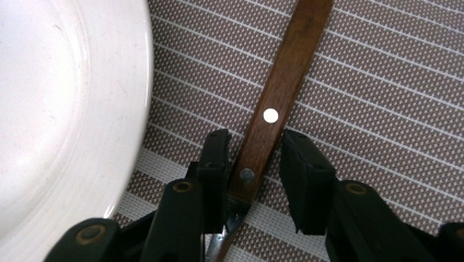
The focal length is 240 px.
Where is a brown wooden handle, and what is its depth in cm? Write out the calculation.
Location: (304, 28)
Opposite edges: (263, 91), (292, 103)
Size in the image = √((292 - 263)² + (103 - 91)²) = 31 px
Physical size ≈ 1.2 cm
Depth = focal length × physical size / size in the image = 240 × 1.2 / 31 = 9.3 cm
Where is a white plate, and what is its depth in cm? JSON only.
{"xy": [76, 55], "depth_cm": 11.8}
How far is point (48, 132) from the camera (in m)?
0.12
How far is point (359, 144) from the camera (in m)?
0.11
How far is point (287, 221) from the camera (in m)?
0.11
